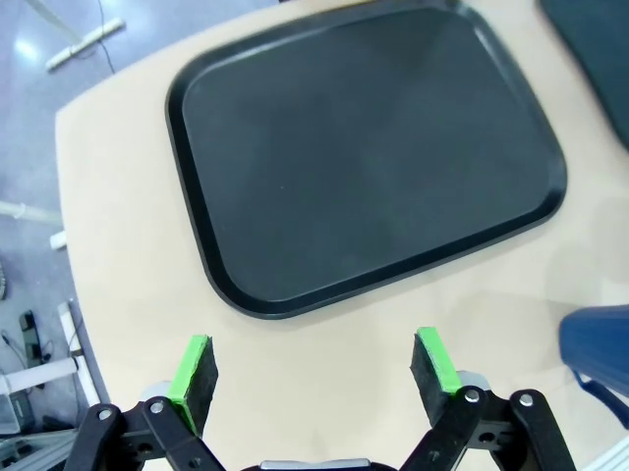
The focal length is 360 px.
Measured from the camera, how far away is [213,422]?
28.5cm

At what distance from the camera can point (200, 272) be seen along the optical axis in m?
0.30

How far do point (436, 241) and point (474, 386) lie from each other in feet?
0.67

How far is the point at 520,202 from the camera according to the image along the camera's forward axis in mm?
284

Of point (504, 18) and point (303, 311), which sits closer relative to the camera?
point (303, 311)

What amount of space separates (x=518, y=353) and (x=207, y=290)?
28.5 cm

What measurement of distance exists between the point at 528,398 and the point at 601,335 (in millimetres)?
206

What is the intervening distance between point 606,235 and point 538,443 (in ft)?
1.08

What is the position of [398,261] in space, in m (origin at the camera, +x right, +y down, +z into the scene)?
(0.070, 0.016, 0.286)

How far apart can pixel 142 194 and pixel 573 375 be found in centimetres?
45.8

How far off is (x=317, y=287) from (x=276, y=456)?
0.16 metres

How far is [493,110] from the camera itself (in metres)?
0.29

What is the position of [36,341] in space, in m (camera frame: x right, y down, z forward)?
(-1.139, 0.414, 1.107)

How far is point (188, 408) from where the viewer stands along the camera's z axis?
0.313 ft

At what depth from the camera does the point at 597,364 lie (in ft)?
0.67

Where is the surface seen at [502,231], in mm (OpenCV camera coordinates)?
(163, -9, 277)

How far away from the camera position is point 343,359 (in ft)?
0.93

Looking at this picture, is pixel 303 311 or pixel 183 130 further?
pixel 183 130

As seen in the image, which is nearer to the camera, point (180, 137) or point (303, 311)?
point (303, 311)

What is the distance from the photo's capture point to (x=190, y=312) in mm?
296

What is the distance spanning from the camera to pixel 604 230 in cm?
27.9
